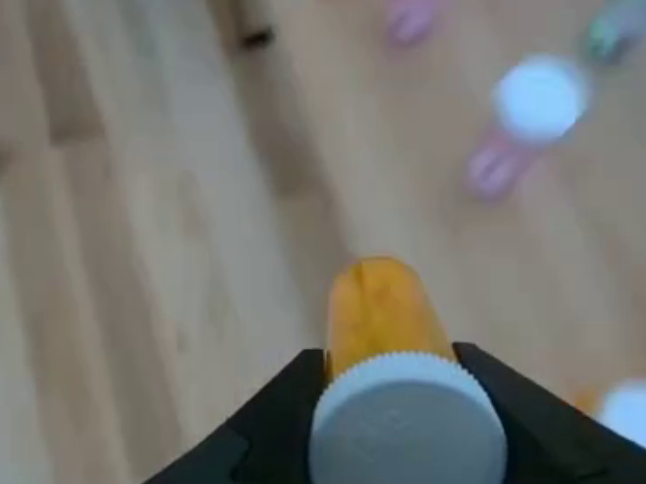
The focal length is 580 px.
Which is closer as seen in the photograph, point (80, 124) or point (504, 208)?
point (504, 208)

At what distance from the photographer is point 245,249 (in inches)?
14.99

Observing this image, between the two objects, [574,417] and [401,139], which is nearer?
[574,417]

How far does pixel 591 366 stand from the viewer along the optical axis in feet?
0.715

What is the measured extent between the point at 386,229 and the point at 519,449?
0.165 meters

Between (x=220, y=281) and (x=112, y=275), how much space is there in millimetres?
71

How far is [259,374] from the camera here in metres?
0.357

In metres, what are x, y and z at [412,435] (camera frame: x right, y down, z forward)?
(0.011, 0.024, 0.071)

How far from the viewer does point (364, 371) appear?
0.240ft

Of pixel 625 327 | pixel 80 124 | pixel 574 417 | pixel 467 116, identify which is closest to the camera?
pixel 574 417

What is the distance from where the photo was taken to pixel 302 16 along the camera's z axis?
0.260 metres

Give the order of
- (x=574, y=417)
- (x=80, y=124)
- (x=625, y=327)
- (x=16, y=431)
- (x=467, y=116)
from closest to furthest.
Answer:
(x=574, y=417) → (x=625, y=327) → (x=467, y=116) → (x=16, y=431) → (x=80, y=124)

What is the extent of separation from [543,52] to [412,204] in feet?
0.307

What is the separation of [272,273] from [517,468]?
310 millimetres

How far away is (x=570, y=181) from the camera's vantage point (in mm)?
239

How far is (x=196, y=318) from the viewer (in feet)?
1.203

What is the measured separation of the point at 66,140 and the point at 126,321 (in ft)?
0.445

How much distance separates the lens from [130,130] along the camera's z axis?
0.403m

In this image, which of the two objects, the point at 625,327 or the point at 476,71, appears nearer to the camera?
the point at 625,327

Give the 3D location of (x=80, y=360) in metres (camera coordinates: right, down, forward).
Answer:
(-0.152, 0.075, 0.357)

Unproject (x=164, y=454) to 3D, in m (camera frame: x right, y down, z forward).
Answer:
(-0.097, 0.129, 0.342)

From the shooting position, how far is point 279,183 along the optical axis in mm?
395

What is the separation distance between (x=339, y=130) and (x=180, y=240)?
176mm
